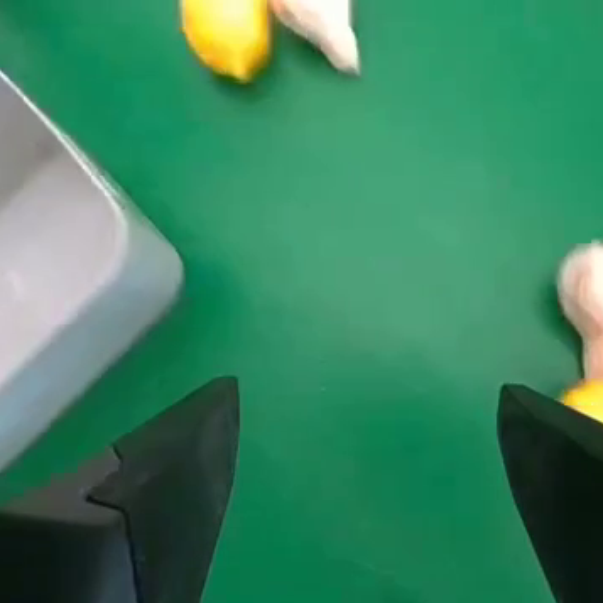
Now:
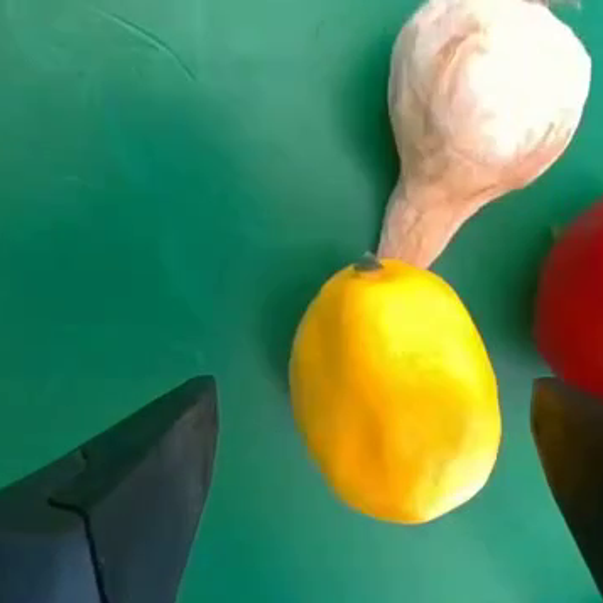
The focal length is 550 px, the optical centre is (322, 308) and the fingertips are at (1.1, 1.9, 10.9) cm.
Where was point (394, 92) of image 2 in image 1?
[562, 301]
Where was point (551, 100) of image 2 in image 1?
out of view
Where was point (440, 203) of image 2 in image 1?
out of view
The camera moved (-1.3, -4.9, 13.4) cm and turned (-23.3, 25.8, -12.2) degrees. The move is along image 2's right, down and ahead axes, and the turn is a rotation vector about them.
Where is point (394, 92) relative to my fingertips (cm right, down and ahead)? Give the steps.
Match in image 1: (562, 301)
Lens distortion: small
Corrected for the turn = (562, 301) rotated by (23.3, -25.8, 12.2) degrees = (327, 98)
Parallax in x = 327 - 394 = -67 px
Pixels from centre = 327 - 322 = 5 px
Depth = (focal length × move right - pixels from centre × move ahead) / parallax = (550 × (-1.3) - 5 × 13.4) / (-67) = (-715 - 67) / (-67) = -782 / (-67) = 11.7 cm
Right of the camera = (x - centre x) × depth / focal length = (394 - 322) × 11.7 / 550 = 1.5 cm
Down from the camera = (y - centre y) × depth / focal length = (92 - 308) × 11.7 / 550 = -4.6 cm
Offset = (right, down, depth) - fingertips = (1.5, -4.6, 11.7) - (1.1, 1.9, 10.9) = (0.4, -6.5, 0.8) cm
Would the fingertips close on that exact spot? no
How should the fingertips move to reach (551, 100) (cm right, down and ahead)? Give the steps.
Match in image 1: out of view, so can't triangulate
Estimated depth ≈ 10.9 cm
Right of the camera = (x - centre x) × depth / focal length = (551 - 322) × 10.9 / 550 = 4.5 cm
Down from the camera = (y - centre y) × depth / focal length = (100 - 308) × 10.9 / 550 = -4.1 cm
Offset = (right, down, depth) - fingertips = (4.5, -4.1, 10.9) - (1.1, 1.9, 10.9) = (3.4, -6.0, 0.0) cm
Would the fingertips close on that exact spot? no
